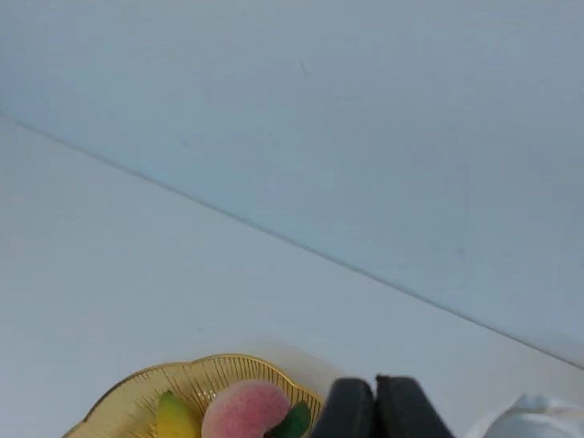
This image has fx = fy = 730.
Which is the far one, the peach at x=242, y=431 or the spot at x=266, y=375? Reply in plain English. -> When the peach at x=242, y=431 and the spot at x=266, y=375 are compared by camera distance, the farther is the spot at x=266, y=375.
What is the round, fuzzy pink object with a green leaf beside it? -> It looks like a peach.
Is the spot at x=326, y=275 more distant from the camera than 20 in? -> yes
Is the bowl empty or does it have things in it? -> It has things in it.
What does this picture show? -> A gold ribbed bowl holding a fuzzy pink peach and a yellow item sits on a white surface by a pale wall, with dark gripper tips and part of a white object at the bottom edge.
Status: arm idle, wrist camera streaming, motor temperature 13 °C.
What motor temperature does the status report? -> The motor temperature is 13 °C.
